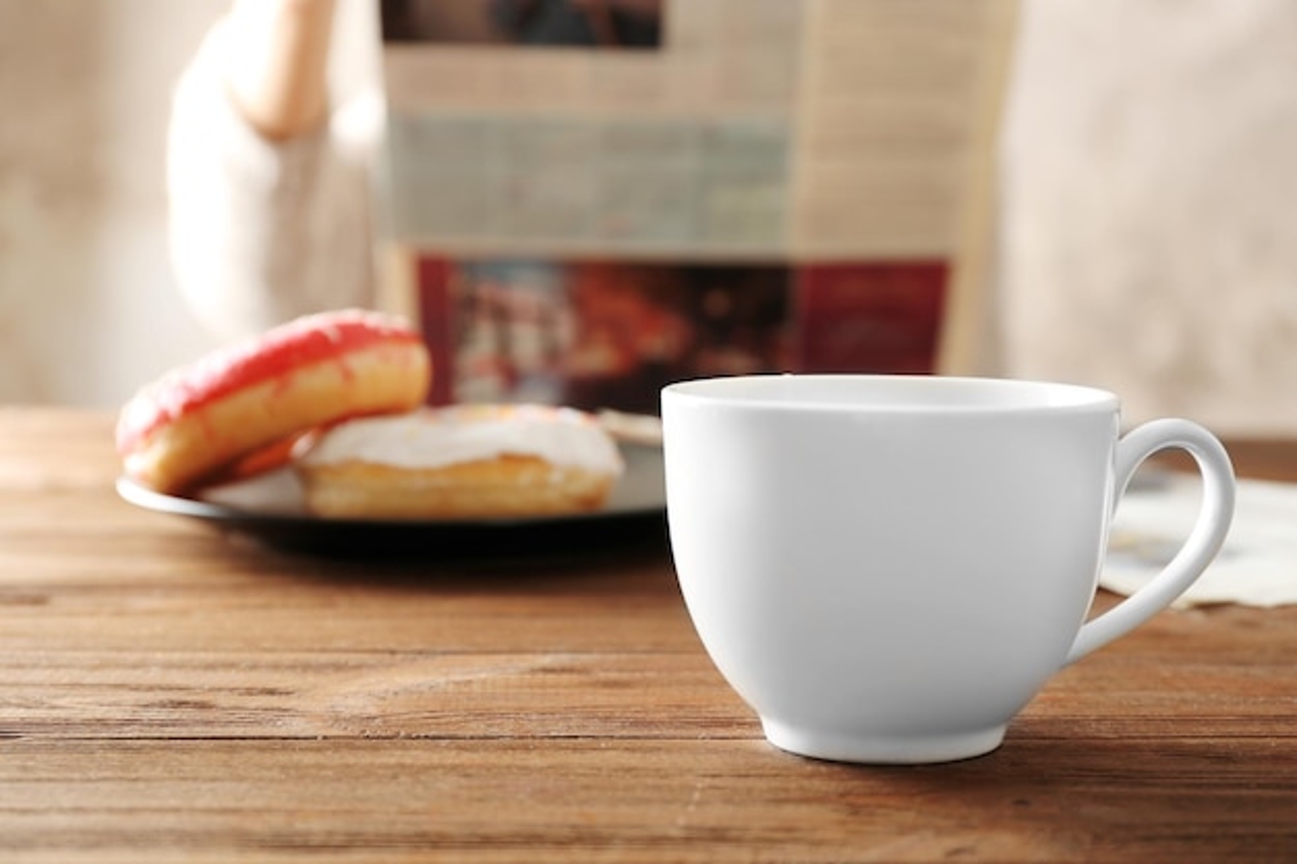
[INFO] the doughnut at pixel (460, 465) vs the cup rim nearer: The cup rim.
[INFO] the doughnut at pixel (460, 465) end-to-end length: 3.6 inches.
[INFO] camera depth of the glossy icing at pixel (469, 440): 23.1 inches.
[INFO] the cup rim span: 3.9 inches.
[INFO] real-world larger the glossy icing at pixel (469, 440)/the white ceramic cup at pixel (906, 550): The white ceramic cup.
